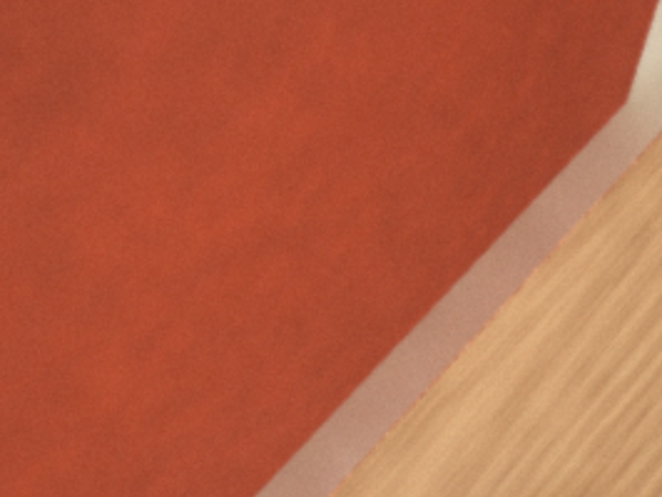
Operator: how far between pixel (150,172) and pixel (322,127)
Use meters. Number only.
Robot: 0.200
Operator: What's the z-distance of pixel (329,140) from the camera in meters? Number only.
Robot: 0.718
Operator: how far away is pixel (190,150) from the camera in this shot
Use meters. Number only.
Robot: 0.574
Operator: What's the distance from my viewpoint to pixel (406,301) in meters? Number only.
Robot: 1.212
